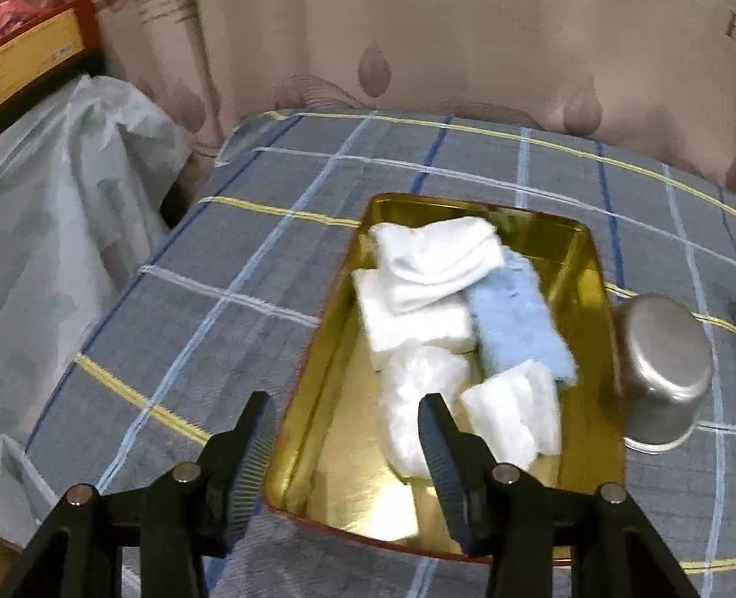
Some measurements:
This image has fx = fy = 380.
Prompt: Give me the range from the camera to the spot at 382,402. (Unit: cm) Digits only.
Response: 19.4

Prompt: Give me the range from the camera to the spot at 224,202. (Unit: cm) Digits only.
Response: 37.4

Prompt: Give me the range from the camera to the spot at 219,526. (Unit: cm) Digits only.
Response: 6.2

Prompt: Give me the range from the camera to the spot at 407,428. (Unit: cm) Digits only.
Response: 18.1

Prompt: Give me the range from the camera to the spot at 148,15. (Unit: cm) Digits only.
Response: 32.6

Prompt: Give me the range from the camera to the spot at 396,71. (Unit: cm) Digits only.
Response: 44.1

